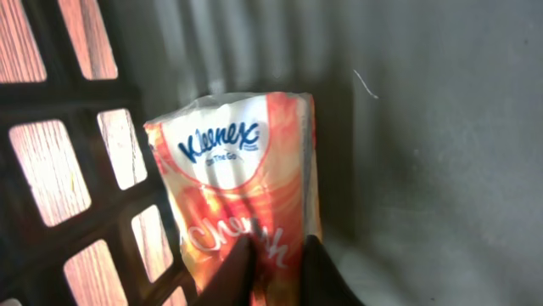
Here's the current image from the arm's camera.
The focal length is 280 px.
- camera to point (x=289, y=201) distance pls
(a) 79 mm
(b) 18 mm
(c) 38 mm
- (a) 79 mm
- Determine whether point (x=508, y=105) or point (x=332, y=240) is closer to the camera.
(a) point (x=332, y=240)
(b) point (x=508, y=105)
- (b) point (x=508, y=105)
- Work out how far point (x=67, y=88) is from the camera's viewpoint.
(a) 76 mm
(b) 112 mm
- (a) 76 mm
